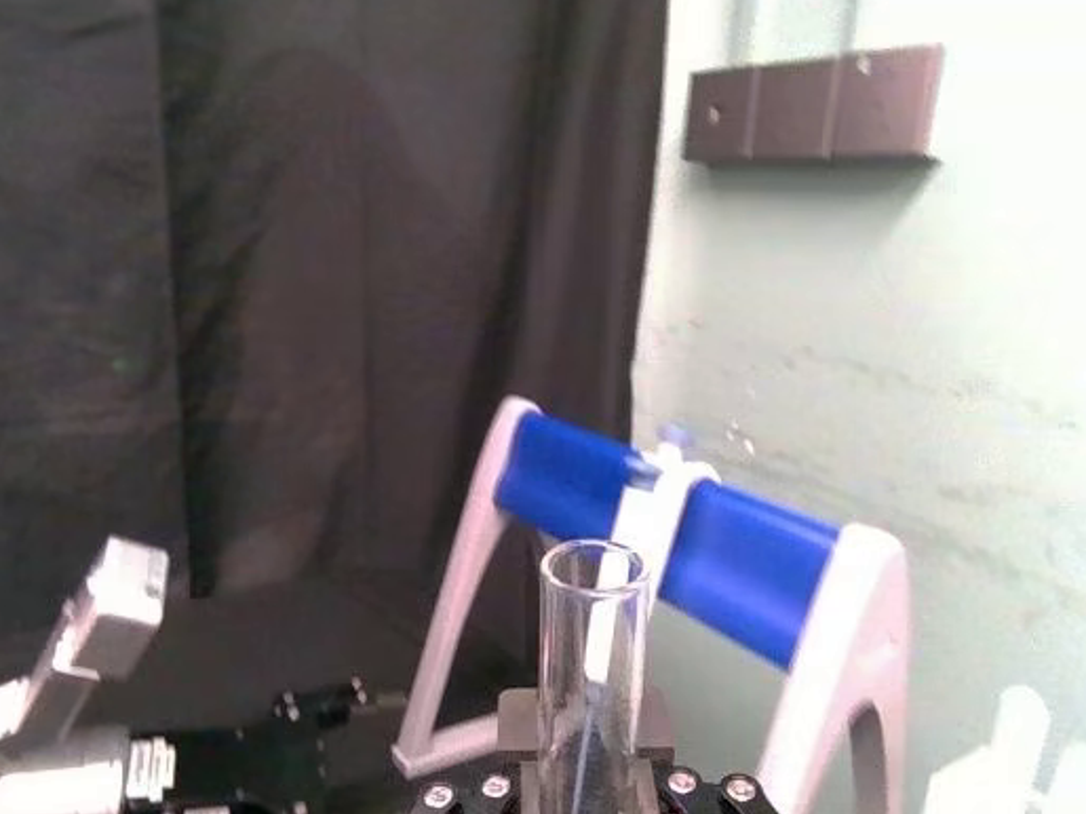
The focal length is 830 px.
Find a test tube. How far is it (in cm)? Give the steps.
Location: (610, 652)
Endpoints: (538, 712), (637, 713)
Size in pixels = sqrt((637 - 538)^2 + (713 - 712)^2) = 99 px
Physical size ≈ 1.6 cm
Depth = focal length * physical size / size in pixels = 830 * 1.6 / 99 = 13.4 cm
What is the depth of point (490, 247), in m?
0.882
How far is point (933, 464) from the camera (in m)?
0.734
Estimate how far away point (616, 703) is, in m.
0.134
